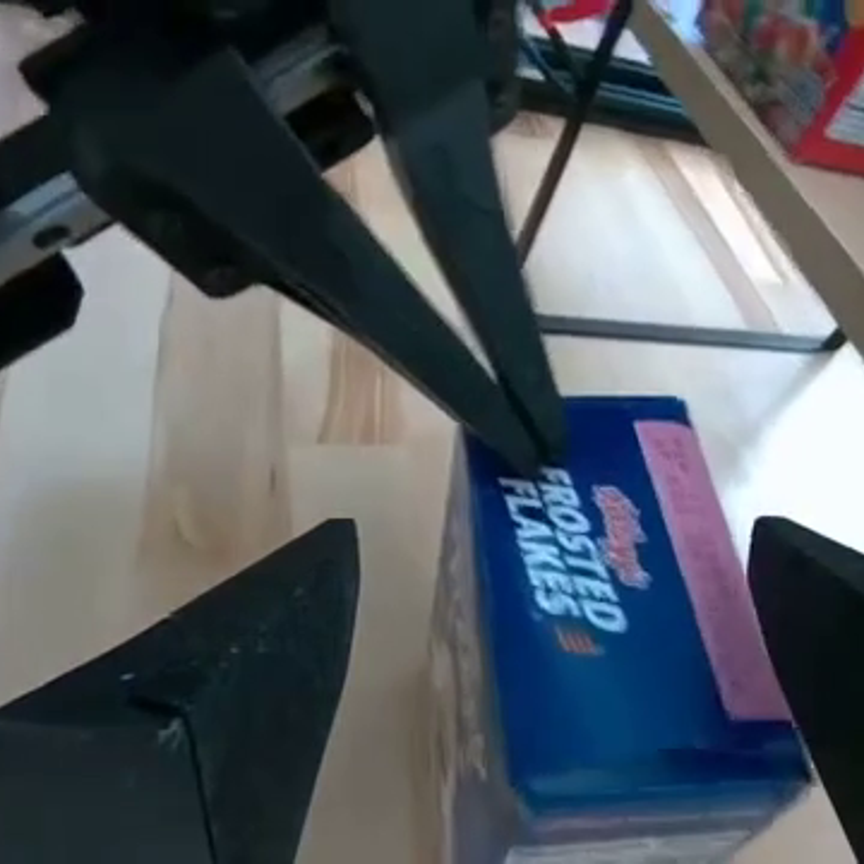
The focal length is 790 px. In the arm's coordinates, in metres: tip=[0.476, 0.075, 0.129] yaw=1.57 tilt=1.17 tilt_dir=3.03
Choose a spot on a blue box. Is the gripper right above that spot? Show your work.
Blue box: at (618, 754)
Where the gripper would land: (551, 601)
Offset right in the picture ≈ 0.008 m
Offset up in the picture ≈ -0.021 m
Picture right, in the arm's axes = (cos(yaw), sin(yaw)) = (cos(1.57), sin(1.57)) = (0.001, 1.000)
Picture up, in the arm's axes = (-sin(yaw), cos(yaw)) = (-1.000, 0.001)
Move = offset right × picture right + offset up × picture up = 0.008 × (0.001, 1.000) + (-0.021) × (-1.000, 0.001) = (0.021, 0.008) m
Target = tip + move = (0.476, 0.075) + (0.021, 0.008) = (0.497, 0.083) m
Length of the move = √(0.021² + 0.008²) = 0.022 m
Lined up (within 0.02 m)? 0.022 ≥ 0.02, so no
